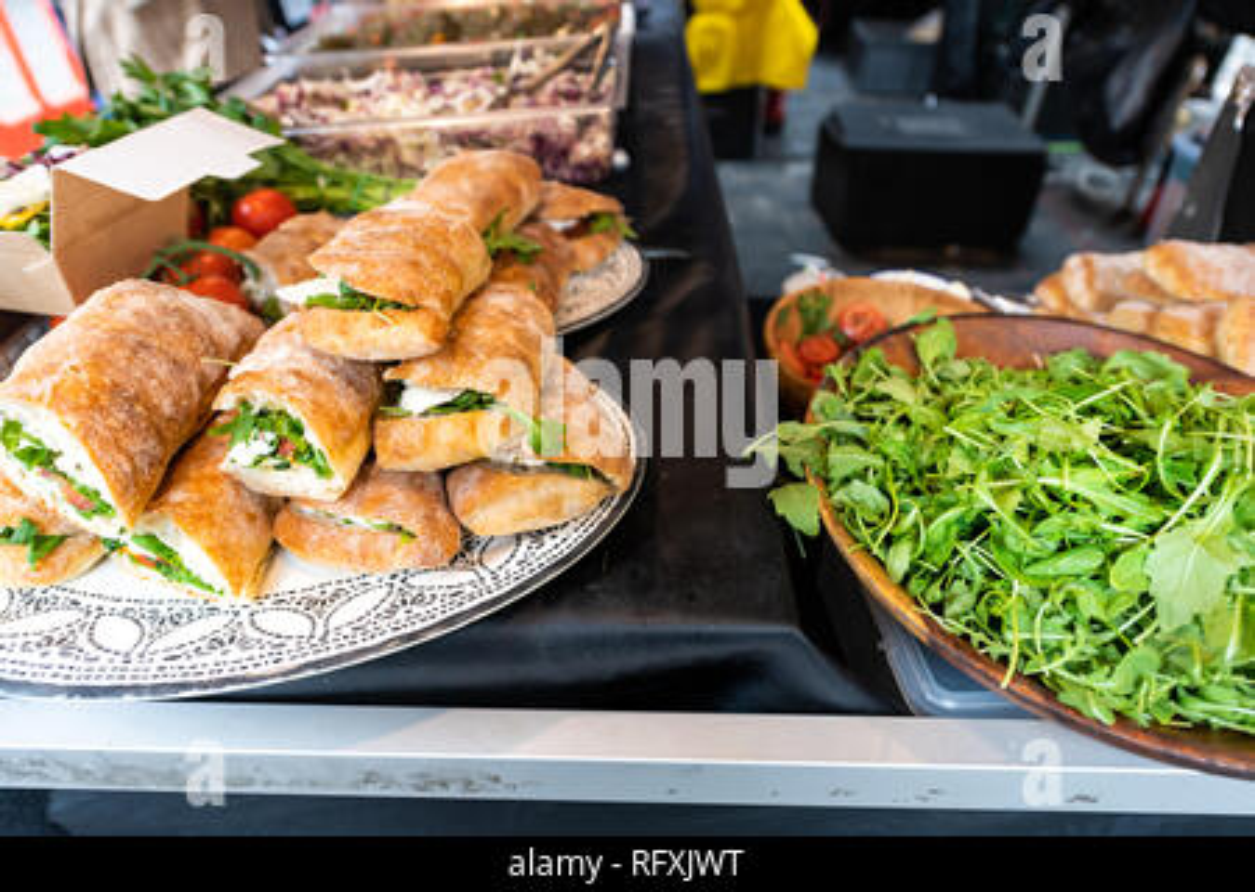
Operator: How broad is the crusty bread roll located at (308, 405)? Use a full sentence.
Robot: The crusty bread roll located at (308, 405) is approximately 7.9 centimeters in width.
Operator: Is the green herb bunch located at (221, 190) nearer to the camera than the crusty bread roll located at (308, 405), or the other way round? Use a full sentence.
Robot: Comparing the crusty bread roll located at (308, 405) with the green herb bunch located at (221, 190), the nearer to the camera is the crusty bread roll.
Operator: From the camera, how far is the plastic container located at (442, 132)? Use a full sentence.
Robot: The plastic container located at (442, 132) has a depth from the camera of 82.6 centimeters.
